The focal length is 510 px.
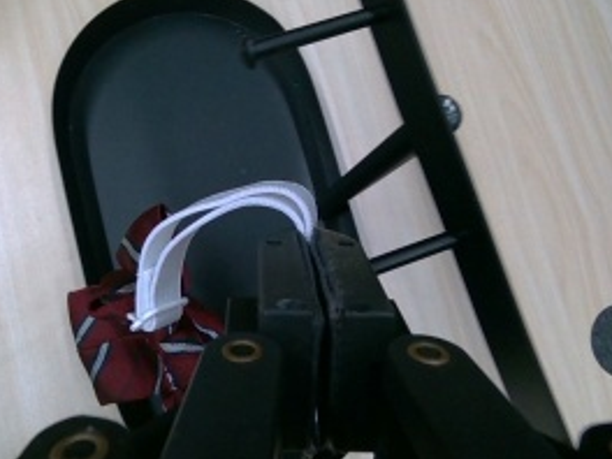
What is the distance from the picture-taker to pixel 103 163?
300mm

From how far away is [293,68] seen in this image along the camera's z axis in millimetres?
322

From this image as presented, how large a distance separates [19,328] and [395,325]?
277 millimetres

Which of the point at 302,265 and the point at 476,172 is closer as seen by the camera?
the point at 302,265

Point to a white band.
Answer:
(170,270)

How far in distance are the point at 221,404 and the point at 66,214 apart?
274mm

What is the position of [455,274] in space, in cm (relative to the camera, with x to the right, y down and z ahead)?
(9.7, 3.0, 34.2)

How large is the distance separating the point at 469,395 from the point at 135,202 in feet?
0.89

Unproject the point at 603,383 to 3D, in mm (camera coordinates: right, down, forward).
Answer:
(196, 102, 353)

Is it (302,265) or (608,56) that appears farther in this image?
(608,56)

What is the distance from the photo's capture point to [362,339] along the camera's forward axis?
3.02 inches

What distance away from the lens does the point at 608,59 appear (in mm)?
389

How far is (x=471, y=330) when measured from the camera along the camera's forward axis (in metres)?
0.34

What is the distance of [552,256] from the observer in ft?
1.17

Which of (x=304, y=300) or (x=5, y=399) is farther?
(x=5, y=399)

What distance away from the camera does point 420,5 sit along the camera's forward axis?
36.3 centimetres

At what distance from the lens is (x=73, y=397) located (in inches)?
11.10

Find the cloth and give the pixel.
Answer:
(137, 339)

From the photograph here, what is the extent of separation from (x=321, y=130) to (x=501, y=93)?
14.3 centimetres
